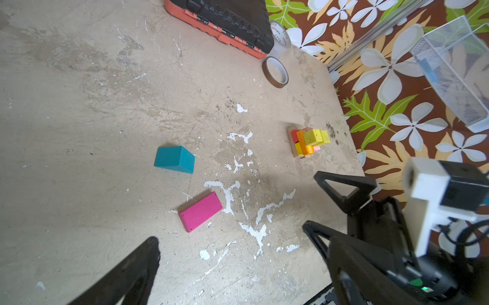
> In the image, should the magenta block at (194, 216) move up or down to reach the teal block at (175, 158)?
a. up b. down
a
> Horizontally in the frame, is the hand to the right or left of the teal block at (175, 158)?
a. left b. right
b
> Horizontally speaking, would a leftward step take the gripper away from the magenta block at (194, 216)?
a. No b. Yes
a
